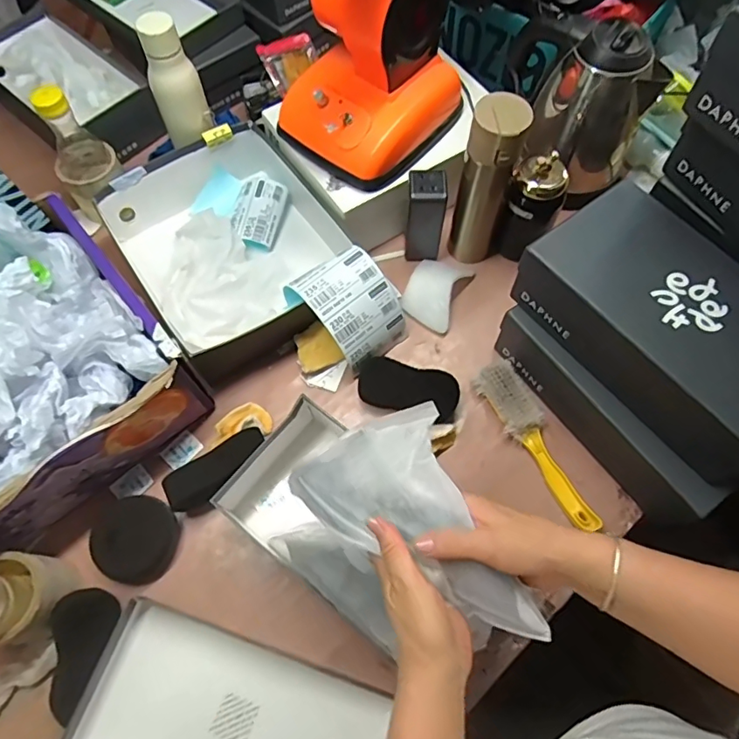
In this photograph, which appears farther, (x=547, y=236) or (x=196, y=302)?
(x=196, y=302)

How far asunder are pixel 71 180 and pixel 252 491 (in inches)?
20.49

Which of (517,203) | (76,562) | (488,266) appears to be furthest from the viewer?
(488,266)

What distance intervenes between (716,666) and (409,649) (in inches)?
8.13

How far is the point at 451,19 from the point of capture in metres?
0.838

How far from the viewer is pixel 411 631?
0.366 metres

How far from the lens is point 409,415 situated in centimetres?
47.7

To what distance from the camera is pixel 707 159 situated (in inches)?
20.46

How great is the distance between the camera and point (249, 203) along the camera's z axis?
30.31 inches

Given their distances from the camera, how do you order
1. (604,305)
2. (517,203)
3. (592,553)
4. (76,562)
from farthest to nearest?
(517,203) > (76,562) > (604,305) > (592,553)

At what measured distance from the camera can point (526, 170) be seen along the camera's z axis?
651 mm

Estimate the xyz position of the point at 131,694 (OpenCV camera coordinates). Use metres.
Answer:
(-0.246, 0.335, 0.539)

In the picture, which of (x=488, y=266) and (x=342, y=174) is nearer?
(x=342, y=174)

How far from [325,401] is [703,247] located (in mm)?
460

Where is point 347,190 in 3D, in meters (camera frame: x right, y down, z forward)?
(-0.029, -0.233, 0.682)

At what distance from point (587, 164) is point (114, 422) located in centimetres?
72.0

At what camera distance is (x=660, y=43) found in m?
0.883

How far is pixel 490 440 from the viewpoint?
26.22 inches

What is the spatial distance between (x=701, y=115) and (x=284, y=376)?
21.23 inches

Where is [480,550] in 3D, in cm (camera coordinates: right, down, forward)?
(8.4, 13.6, 39.3)

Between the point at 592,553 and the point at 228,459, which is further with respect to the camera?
the point at 228,459

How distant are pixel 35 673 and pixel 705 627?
0.638m

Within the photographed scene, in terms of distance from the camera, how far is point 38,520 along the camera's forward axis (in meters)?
0.592
